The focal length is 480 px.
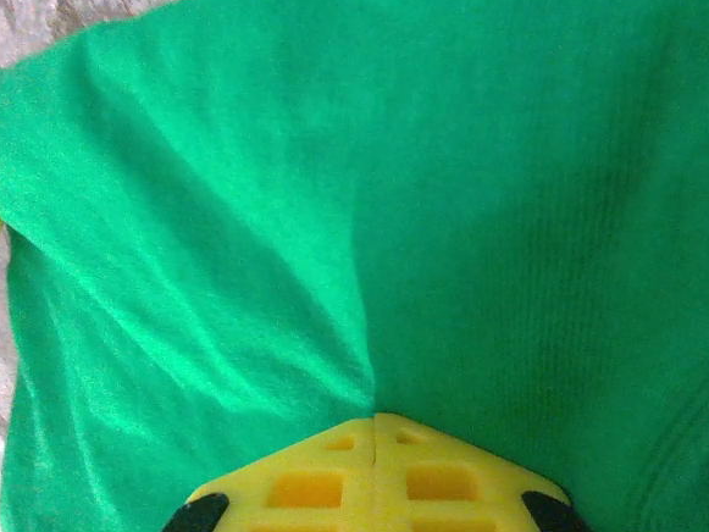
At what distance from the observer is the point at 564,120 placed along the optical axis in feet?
0.234

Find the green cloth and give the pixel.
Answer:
(380, 187)

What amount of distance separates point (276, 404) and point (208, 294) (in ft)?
0.104

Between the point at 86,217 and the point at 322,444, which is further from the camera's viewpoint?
the point at 86,217

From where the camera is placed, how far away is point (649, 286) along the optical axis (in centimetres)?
6.9

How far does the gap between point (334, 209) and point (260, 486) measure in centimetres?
5.2

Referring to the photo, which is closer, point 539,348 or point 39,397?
point 539,348

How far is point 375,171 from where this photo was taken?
0.299 feet

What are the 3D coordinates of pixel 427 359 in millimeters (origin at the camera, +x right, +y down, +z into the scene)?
(14, 18, 91)

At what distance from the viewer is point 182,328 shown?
0.422 feet

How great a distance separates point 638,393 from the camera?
0.070m

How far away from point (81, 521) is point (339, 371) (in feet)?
0.466

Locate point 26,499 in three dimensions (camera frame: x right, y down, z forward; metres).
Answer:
(-0.134, 0.096, 0.199)

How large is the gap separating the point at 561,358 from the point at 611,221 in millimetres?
24

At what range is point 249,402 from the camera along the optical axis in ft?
0.393

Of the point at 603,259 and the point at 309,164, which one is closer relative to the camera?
the point at 603,259

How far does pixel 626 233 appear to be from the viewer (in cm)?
7.0

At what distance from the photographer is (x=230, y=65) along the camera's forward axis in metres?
0.106
